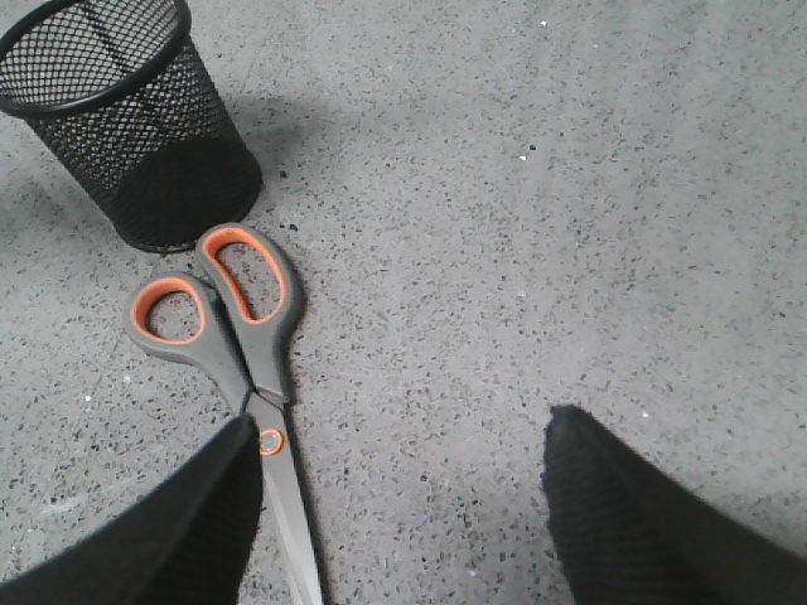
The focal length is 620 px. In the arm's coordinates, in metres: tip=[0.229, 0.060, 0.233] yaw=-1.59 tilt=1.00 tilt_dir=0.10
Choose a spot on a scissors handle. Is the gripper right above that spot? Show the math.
Scissors handle: pixel (265, 334)
Going straight down, the gripper lands at: (481, 584)
Offset right in the image ~ -0.083 m
Offset up in the image ~ 0.102 m
Image right, in the arm's axes = (cos(yaw), sin(yaw)) = (cos(-1.59), sin(-1.59)) = (-0.019, -1.000)
Image up, in the arm's axes = (-sin(yaw), cos(yaw)) = (1.000, -0.019)
Move = offset right * image right + offset up * image up = -0.083 * (-0.019, -1.000) + 0.102 * (1.000, -0.019) = (0.104, 0.081) m
Goal = tip + move = (0.229, 0.060) + (0.104, 0.081) = (0.333, 0.141) m
Length of the move = sqrt(0.104**2 + 0.081**2) = 0.132 m
Lined up (within 0.02 m)? 0.132 >= 0.02, so no
